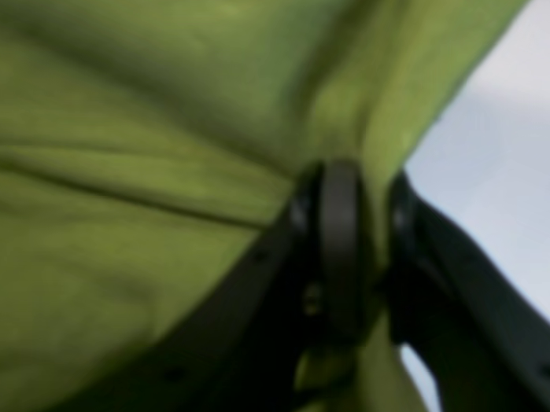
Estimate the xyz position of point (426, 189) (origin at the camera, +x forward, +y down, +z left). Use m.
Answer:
(0.164, -0.007, -0.060)

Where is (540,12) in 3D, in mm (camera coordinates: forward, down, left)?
(159, -78, -106)

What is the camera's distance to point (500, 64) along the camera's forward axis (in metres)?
0.161

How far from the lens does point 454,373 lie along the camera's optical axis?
0.073 metres

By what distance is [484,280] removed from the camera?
2.79 inches

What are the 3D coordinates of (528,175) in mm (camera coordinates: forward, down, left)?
(167, -13, -107)

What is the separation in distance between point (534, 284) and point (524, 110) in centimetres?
7.6

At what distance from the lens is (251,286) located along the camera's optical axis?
79 mm

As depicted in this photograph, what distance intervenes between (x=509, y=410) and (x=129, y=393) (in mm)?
52

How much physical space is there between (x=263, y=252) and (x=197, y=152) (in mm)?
54

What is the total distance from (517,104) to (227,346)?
0.157 metres

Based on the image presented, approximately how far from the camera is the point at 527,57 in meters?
0.161

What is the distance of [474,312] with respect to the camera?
63mm

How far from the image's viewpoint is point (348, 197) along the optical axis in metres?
0.094

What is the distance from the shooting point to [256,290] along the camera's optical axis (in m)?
0.077
